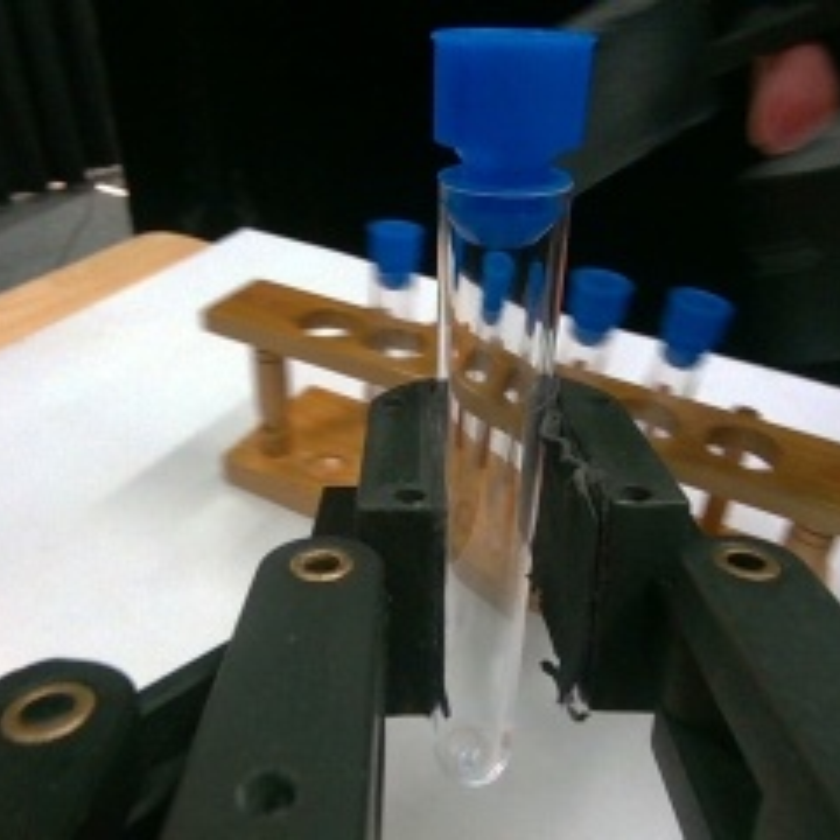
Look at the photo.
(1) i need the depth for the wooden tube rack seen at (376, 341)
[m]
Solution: 0.275 m
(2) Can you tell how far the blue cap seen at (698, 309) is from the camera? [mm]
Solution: 215 mm
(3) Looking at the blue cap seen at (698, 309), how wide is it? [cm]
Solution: 1.7 cm
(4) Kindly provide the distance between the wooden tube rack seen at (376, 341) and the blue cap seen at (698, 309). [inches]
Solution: 4.4 in
